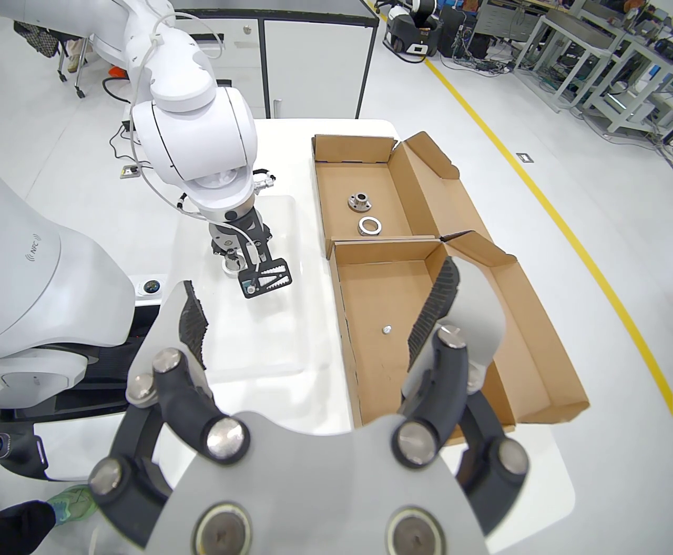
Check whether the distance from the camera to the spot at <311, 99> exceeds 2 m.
no
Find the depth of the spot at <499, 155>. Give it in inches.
about 80.0 in
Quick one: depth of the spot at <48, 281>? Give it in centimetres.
about 33.1 cm
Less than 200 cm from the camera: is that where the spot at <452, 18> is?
no
